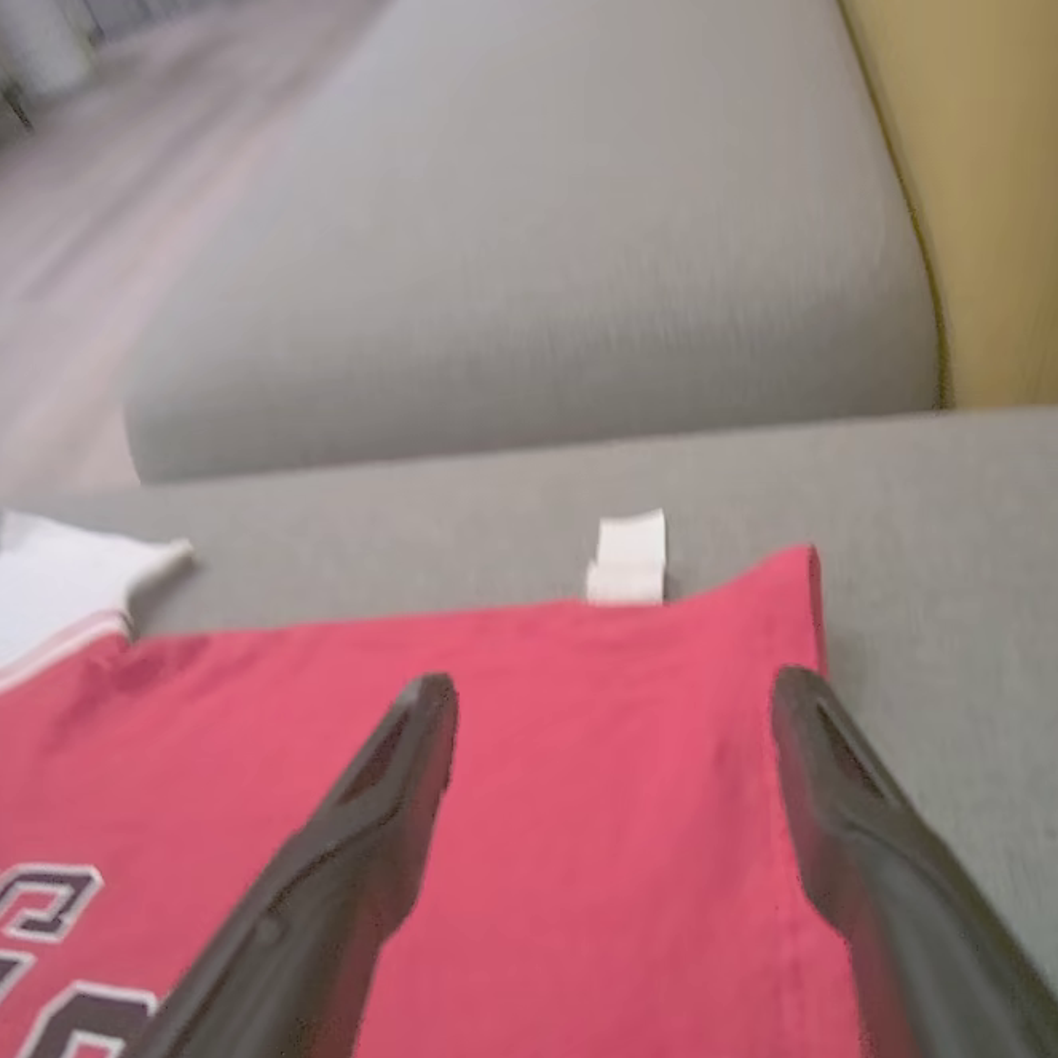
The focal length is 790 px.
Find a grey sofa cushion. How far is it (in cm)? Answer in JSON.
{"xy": [568, 244], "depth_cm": 48.5}
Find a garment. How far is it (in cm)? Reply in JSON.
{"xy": [35, 782], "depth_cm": 26.9}
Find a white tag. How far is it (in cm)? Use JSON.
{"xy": [624, 575], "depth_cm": 27.1}
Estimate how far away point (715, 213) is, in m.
0.48
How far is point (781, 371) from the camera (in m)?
0.46
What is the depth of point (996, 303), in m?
0.41
